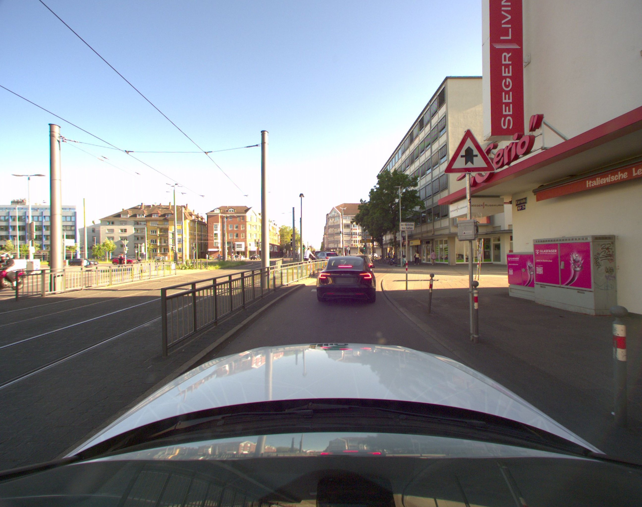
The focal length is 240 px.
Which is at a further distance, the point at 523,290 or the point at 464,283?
the point at 464,283

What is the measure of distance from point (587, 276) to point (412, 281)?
699cm

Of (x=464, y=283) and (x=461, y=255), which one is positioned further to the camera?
(x=461, y=255)

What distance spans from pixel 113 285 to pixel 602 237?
17.2m

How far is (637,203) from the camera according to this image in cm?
482

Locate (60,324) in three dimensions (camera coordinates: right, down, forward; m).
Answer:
(-5.53, 1.50, 5.01)

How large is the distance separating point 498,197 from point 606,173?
3112 mm

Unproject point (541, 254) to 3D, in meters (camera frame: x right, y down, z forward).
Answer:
(5.72, 0.07, 6.35)

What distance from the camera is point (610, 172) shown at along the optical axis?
4.93 metres

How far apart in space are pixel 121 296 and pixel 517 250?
13.6m

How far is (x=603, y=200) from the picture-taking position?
540cm

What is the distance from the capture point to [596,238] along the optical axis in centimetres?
524

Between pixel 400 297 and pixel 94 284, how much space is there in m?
15.1

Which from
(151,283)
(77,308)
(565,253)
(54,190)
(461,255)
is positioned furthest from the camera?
(461,255)

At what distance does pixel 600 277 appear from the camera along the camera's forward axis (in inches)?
206

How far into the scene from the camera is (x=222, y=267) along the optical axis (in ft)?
84.0

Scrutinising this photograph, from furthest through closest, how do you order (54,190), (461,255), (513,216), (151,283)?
(461,255)
(151,283)
(54,190)
(513,216)

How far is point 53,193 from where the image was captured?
924cm

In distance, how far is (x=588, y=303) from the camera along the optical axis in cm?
526

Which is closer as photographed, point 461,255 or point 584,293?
point 584,293

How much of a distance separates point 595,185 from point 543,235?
1977 millimetres

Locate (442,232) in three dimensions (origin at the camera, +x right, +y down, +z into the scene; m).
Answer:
(13.25, -2.20, 27.29)

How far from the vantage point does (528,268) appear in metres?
6.93
